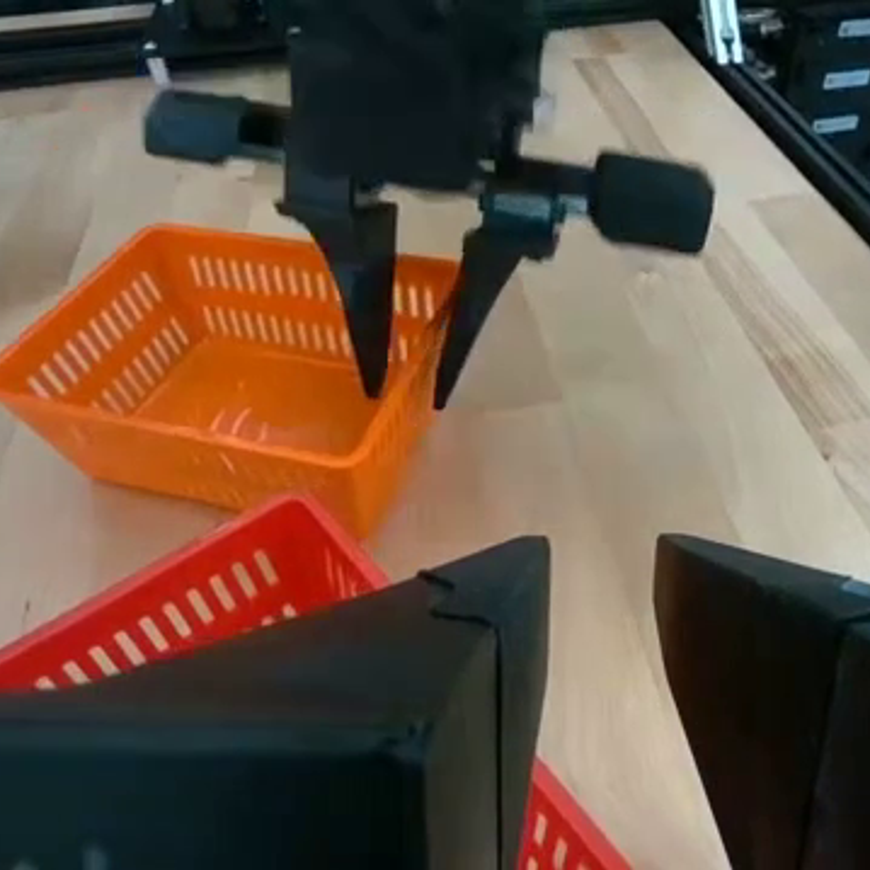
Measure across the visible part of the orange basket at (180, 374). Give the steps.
Physical size ~ 15.1 cm
Edges: (43, 319), (431, 405)
Size in pixels = sqrt((431 - 43)**2 + (405 - 319)**2) = 397 px
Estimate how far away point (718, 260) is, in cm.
42.8
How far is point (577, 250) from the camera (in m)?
0.435
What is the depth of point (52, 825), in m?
0.035
